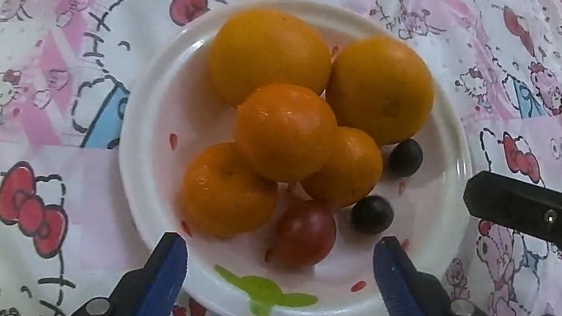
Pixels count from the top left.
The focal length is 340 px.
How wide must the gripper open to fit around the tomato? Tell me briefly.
Looks like 0.031 meters.

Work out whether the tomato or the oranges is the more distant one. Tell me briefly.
Farther: the tomato

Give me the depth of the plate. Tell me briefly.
Depth: 0.158 meters.

